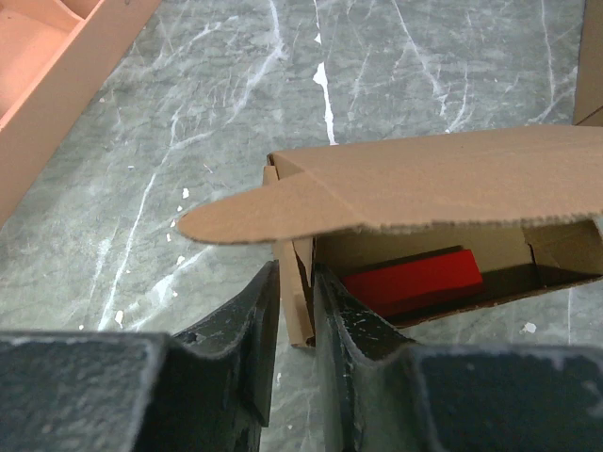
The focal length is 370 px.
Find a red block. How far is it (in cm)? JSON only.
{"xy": [402, 287], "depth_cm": 21.6}
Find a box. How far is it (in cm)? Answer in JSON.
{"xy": [61, 46], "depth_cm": 20.9}
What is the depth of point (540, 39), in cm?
32.9
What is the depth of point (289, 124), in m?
0.262
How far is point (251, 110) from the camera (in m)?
0.262
